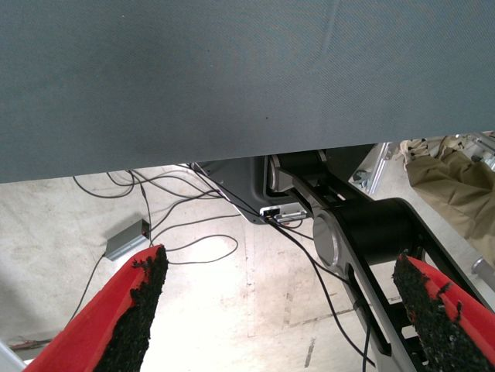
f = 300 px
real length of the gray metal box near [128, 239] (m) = 0.224
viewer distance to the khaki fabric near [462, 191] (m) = 1.194
